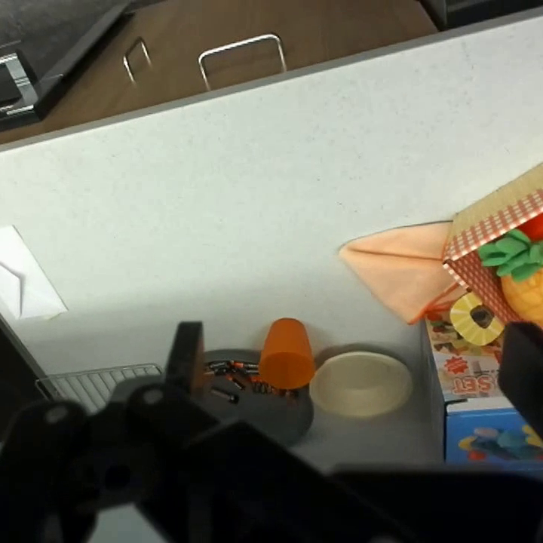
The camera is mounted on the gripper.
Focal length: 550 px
(1) Grasp planning: width of the orange cup?
a: 72 mm b: 241 mm c: 131 mm d: 39 mm
Solution: a
(2) Which of the orange cup and the dark grey plate is the camera farther from?
a: the orange cup b: the dark grey plate
Solution: b
(3) How long would the orange cup be if I held it up to a ruler?
a: 144 mm b: 102 mm
Solution: b
(4) the peach cloth or the cream bowl nearer to camera
a: the cream bowl b: the peach cloth
Solution: b
